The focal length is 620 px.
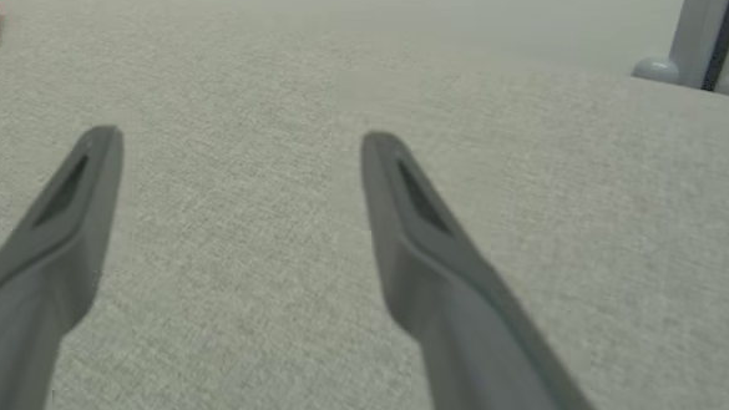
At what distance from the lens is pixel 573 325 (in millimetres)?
219

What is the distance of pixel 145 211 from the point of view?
0.254 m

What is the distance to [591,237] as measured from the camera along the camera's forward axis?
250 mm

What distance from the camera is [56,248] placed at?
76 mm

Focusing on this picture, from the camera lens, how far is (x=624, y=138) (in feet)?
1.015

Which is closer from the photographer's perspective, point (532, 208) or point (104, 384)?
point (104, 384)

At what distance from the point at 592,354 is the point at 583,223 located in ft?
0.204

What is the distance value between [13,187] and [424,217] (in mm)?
246

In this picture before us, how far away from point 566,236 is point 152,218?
0.538 feet

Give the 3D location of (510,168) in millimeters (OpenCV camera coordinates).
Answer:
(62, -17, 282)

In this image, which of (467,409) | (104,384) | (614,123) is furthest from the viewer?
(614,123)

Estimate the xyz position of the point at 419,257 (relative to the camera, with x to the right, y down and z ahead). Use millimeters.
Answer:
(7, 7, 85)

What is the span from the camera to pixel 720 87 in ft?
2.010

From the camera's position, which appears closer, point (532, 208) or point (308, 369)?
point (308, 369)

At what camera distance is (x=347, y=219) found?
10.00 inches

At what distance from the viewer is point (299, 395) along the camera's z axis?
0.196 m

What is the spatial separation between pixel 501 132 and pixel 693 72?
40.6cm

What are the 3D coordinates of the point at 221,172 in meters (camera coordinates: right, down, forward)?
(-0.066, -0.015, 0.276)

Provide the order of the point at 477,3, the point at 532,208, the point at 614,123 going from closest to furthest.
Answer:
1. the point at 532,208
2. the point at 614,123
3. the point at 477,3

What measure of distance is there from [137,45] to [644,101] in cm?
31.0

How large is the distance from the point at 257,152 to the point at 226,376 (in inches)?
4.73

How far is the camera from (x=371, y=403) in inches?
7.68

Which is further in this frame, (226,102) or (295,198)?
(226,102)
